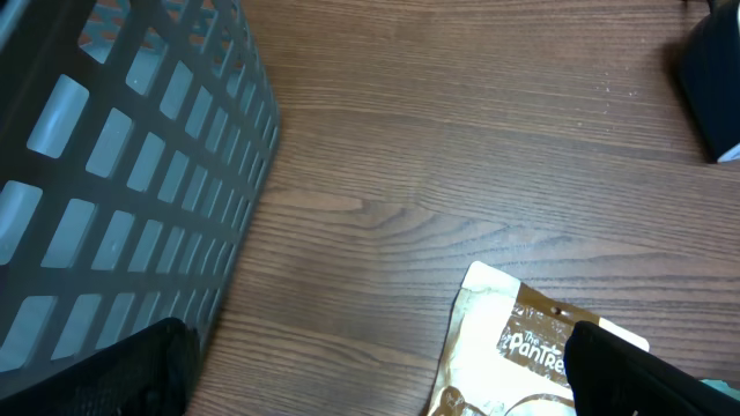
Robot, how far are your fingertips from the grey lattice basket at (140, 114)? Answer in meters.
0.143
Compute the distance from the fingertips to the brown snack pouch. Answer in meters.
0.258
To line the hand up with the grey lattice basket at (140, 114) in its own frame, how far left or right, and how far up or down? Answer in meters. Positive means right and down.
(-0.100, -0.037)
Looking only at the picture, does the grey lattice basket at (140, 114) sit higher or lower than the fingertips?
higher
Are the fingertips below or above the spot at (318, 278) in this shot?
below
